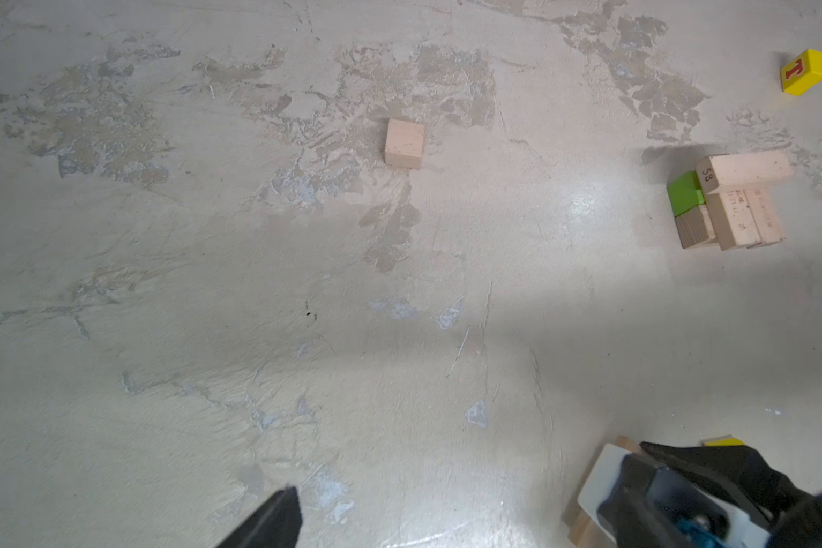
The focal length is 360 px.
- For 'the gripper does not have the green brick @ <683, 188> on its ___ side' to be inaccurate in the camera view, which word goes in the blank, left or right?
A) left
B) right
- B) right
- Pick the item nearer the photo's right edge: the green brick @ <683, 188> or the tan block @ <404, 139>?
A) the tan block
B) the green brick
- B) the green brick
